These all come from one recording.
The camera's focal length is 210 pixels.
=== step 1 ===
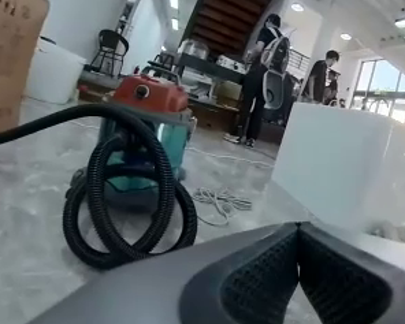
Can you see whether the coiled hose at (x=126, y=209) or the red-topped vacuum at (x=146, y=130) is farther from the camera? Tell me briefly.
the coiled hose
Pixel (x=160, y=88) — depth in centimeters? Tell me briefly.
The camera is 64 cm from pixel (x=160, y=88).
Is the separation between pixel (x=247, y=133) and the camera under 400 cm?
yes
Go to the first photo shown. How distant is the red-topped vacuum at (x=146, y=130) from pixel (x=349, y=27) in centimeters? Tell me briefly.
The distance is about 433 cm.
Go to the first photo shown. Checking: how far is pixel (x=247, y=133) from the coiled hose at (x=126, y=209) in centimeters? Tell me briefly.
About 199 cm.
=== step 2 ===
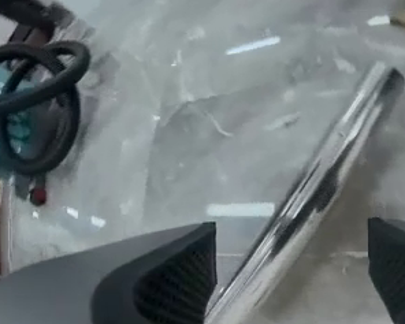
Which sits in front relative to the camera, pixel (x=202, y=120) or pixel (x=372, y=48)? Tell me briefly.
Pixel (x=372, y=48) is closest.
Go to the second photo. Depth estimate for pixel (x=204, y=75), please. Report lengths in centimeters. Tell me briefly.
Looks like 27 cm.
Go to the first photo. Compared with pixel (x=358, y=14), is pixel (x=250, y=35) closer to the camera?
no
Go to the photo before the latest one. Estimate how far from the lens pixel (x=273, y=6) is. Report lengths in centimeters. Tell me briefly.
Roughly 305 cm from the viewpoint.
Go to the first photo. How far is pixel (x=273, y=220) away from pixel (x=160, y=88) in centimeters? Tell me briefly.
~66 cm
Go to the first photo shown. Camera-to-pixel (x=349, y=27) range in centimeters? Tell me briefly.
Around 273 cm.
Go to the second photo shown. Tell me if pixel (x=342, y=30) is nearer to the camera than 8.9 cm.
no
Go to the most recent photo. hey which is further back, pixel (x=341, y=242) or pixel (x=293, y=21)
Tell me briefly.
Looks like pixel (x=293, y=21).
